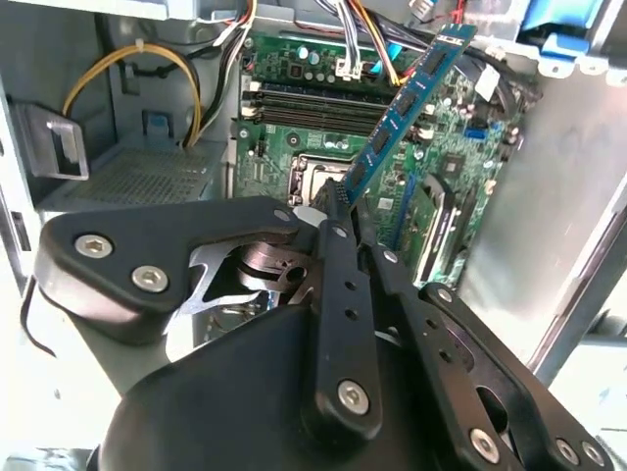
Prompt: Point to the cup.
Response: no cup in view

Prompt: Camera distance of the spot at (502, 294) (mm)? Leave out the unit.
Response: 349

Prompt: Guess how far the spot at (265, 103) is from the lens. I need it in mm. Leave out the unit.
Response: 314

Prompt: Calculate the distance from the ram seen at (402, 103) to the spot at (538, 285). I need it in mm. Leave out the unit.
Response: 223

